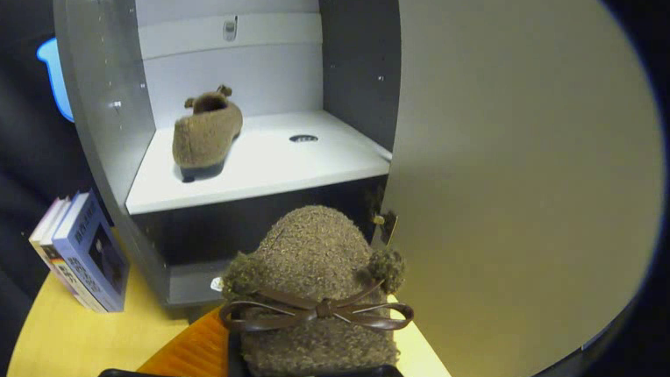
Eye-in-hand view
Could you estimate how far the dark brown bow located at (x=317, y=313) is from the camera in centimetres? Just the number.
10.5
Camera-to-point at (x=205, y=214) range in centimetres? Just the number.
52.6
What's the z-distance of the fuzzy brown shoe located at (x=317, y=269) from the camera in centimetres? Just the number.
12.5
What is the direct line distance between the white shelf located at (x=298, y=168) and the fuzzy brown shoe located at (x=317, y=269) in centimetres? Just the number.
22.3
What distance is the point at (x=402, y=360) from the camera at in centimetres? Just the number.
41.2
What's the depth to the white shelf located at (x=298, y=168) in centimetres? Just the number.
33.5
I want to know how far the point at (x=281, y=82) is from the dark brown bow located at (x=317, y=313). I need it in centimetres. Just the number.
49.8
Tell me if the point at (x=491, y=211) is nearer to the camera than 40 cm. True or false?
true
